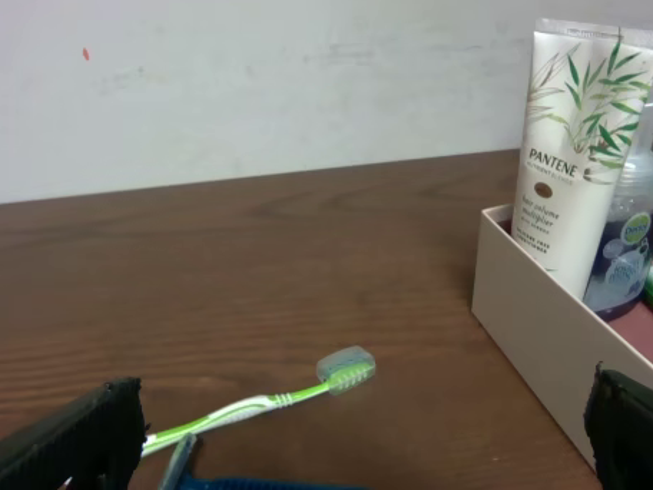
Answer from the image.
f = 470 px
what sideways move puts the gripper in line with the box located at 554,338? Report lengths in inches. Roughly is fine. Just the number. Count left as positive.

-5

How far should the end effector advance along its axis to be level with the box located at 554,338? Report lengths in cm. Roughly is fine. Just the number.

14

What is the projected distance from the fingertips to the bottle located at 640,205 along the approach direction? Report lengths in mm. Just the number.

209

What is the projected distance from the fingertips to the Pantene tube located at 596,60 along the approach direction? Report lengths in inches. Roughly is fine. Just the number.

7

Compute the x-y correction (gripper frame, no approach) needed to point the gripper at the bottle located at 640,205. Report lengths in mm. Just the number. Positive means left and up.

[-186, -44]

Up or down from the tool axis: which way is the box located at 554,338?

down

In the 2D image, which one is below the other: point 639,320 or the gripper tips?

The gripper tips

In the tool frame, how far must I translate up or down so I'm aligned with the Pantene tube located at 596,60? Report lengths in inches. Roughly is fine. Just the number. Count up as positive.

2

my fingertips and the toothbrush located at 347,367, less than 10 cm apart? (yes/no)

No

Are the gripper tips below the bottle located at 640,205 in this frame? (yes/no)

Yes

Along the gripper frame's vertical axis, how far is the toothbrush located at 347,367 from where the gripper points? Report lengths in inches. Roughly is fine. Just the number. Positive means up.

-6

